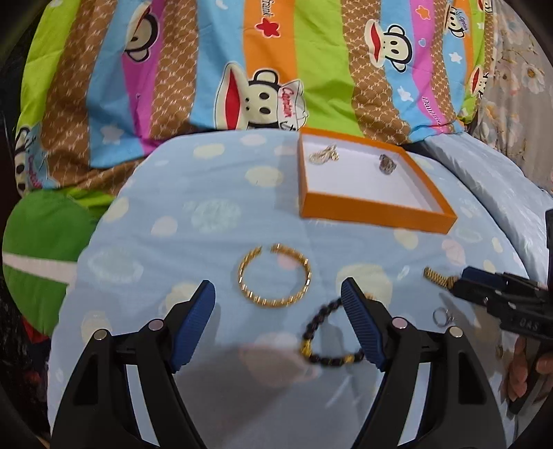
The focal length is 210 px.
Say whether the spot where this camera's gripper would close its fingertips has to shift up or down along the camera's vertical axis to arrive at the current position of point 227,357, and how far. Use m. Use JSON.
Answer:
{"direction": "down", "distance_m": 0.055}

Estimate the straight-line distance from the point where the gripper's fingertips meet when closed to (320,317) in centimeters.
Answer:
4.9

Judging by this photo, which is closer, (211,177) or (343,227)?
(343,227)

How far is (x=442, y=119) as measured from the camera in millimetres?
500

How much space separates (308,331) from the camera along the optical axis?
13.5 centimetres

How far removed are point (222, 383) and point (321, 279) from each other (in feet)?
0.368

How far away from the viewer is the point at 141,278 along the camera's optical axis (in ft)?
0.501

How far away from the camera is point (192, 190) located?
0.239 metres

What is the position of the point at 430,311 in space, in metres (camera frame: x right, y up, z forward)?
(0.142, -0.080, 0.146)

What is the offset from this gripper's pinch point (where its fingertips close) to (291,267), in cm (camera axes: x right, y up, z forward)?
(1.3, -0.2, 4.6)

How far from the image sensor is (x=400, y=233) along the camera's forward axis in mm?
213

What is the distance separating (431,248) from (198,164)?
325mm

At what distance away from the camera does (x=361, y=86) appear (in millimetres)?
434

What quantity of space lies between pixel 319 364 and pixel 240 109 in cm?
46.7

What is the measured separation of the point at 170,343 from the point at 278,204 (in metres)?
0.187

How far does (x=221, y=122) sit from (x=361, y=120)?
1.129 feet

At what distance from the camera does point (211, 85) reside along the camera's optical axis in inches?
15.31

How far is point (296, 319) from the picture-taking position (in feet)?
0.473

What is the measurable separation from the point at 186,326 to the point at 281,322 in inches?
3.30

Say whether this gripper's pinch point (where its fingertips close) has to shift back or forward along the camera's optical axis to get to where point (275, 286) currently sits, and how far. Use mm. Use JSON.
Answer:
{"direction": "forward", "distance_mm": 32}

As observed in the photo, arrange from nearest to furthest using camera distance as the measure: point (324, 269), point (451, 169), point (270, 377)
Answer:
point (270, 377), point (324, 269), point (451, 169)

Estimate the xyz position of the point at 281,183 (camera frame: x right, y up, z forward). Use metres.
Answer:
(0.006, 0.050, 0.261)

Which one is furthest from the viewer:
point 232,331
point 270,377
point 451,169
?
point 451,169

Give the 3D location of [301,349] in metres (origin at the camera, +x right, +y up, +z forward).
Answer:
(0.018, -0.086, 0.127)

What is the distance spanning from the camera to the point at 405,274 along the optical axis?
17.5 centimetres

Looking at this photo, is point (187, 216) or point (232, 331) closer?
point (232, 331)

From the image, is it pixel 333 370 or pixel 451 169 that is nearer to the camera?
pixel 333 370
